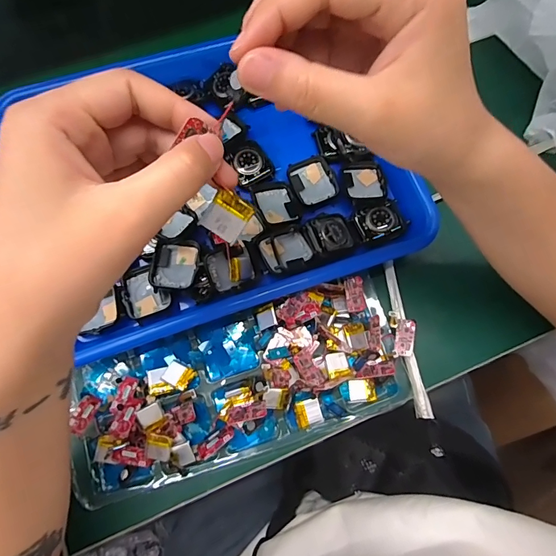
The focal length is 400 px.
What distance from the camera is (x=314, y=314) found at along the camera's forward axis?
313mm

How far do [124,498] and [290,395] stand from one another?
0.142 meters

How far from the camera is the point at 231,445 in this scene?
1.020 ft

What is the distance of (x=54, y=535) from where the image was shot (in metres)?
0.236

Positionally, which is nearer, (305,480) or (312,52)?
(312,52)

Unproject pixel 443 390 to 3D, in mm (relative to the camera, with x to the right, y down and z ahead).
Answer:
(211, 143, 513)

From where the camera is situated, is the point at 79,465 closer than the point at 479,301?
Yes

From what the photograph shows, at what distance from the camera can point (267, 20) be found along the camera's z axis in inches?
5.72

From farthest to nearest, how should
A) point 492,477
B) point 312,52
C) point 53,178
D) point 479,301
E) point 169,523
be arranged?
point 169,523, point 492,477, point 479,301, point 312,52, point 53,178

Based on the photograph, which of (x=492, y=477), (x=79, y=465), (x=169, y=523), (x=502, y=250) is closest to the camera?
(x=502, y=250)

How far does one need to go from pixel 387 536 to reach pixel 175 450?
0.584ft

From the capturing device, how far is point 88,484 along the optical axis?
0.969 ft

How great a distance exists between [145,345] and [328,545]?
0.237m

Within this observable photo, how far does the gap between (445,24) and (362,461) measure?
0.385 meters

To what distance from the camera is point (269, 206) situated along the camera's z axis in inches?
13.46

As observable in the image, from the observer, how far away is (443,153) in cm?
17.9

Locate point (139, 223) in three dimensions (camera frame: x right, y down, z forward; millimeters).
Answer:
(-49, -19, 142)

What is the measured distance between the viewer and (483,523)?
0.841 ft

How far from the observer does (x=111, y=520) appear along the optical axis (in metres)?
0.299

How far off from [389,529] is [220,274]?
240mm

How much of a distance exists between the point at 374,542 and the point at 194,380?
0.630ft

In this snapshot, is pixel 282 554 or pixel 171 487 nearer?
pixel 171 487

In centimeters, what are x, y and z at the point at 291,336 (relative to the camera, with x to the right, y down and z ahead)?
(1.1, 4.6, 31.9)
